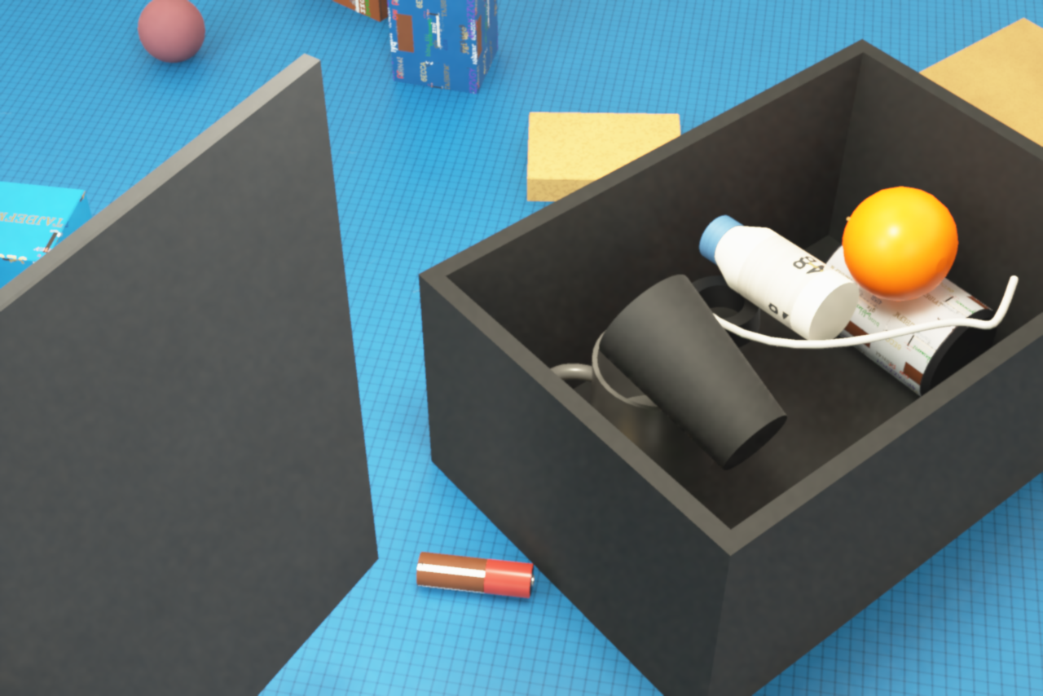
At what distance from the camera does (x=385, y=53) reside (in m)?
1.333

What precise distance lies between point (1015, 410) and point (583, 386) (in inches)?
11.56

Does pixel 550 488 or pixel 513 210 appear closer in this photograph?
pixel 550 488

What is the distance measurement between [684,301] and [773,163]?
19.9 cm

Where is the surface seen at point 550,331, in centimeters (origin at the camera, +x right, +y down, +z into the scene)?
(1.9, -1.1, 98.9)

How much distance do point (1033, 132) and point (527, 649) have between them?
0.616 metres

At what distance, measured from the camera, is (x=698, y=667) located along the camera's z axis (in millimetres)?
830

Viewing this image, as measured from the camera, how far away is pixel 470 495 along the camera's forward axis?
98.0 centimetres

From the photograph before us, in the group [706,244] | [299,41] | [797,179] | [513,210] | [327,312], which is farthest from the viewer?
[299,41]

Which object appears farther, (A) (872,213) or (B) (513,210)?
(B) (513,210)

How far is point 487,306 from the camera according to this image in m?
0.929

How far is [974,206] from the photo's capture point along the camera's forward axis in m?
1.023

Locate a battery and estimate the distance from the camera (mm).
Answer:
(475, 574), 921 mm

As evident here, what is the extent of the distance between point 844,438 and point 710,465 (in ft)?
0.311

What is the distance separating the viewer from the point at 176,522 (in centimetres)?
63.1

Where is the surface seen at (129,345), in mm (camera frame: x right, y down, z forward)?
(-144, -1, 555)

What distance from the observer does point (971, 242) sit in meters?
1.041

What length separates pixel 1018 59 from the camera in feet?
4.193

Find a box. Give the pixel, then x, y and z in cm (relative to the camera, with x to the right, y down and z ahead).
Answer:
(587, 147), at (5.3, -15.8, 120.1)
